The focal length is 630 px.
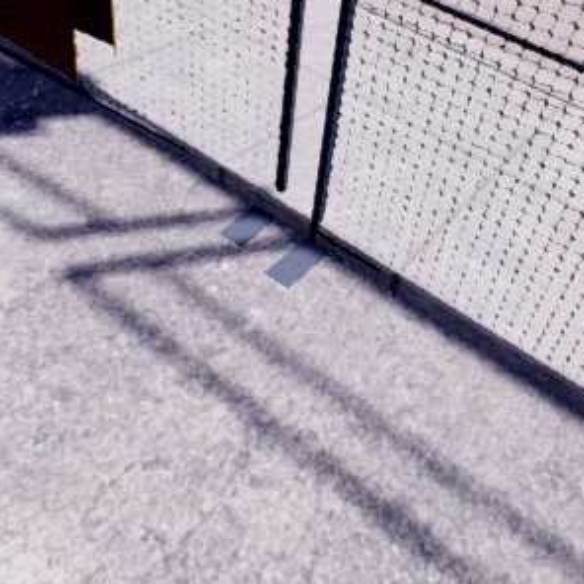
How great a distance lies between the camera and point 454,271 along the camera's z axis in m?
3.33

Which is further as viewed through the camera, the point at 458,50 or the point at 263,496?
the point at 458,50

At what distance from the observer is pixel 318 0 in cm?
538

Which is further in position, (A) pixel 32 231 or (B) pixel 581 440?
(A) pixel 32 231

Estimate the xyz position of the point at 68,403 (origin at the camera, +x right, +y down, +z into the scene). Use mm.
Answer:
(-878, 417, 2935)

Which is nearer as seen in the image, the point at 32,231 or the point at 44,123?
the point at 32,231

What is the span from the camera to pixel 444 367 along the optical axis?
3119 mm

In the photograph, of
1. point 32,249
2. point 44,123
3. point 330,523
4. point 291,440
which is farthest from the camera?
point 44,123

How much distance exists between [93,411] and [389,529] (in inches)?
50.8

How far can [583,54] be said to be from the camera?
579 centimetres

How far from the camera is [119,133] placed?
413cm

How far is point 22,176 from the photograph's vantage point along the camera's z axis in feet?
12.5

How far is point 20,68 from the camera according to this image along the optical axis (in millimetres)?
4513

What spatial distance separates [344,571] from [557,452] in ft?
3.52

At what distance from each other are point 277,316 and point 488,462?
1.20m

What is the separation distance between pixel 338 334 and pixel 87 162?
1.86m

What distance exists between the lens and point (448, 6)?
87.3 inches

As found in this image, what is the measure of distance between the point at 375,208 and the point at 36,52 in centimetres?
229

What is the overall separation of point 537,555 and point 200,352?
1666mm

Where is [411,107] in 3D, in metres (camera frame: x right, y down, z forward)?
(0.87, -1.34, 4.35)

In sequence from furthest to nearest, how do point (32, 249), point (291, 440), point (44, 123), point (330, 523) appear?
point (44, 123), point (32, 249), point (291, 440), point (330, 523)

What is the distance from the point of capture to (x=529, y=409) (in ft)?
9.81

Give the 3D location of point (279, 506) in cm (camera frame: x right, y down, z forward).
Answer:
(-2, 80, 269)
